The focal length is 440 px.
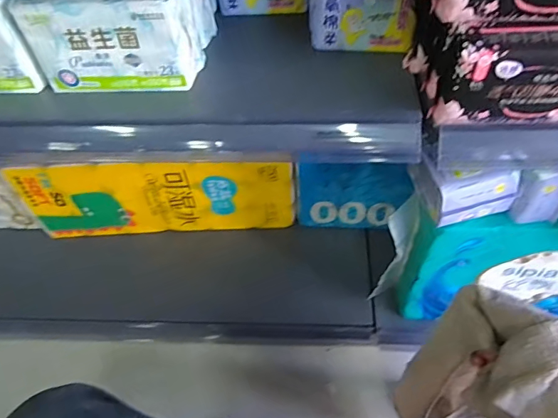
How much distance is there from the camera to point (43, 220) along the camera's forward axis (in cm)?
94.6

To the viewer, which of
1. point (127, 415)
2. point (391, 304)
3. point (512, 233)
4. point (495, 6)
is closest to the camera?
point (495, 6)

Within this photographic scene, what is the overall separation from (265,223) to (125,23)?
56.4cm

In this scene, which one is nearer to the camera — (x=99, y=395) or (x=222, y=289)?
(x=99, y=395)

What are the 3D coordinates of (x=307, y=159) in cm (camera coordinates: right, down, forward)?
(3.2, -5.7, 50.4)

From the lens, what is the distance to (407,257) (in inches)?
30.51

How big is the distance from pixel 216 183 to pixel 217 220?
0.366 feet

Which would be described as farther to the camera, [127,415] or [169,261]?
[169,261]

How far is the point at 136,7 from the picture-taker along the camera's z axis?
1.431 ft

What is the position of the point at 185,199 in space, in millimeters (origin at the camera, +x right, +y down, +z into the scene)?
(-188, -20, 895)

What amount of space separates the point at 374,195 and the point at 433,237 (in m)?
0.243

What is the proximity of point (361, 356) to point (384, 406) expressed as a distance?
0.106 meters

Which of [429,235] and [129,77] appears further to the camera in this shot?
[429,235]

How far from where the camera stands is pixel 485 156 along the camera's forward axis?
519 mm

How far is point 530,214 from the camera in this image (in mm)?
596

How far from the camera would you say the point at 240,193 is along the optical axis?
0.881 m

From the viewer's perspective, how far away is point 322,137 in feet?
1.549

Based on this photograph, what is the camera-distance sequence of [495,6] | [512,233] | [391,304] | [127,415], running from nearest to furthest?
[495,6] → [127,415] → [512,233] → [391,304]

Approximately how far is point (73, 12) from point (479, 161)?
473 millimetres

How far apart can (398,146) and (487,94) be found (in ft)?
0.315

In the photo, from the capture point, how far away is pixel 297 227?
0.990 metres

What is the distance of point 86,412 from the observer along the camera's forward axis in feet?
1.536

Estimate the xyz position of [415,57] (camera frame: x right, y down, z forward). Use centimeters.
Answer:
(15.7, -17.5, 50.5)
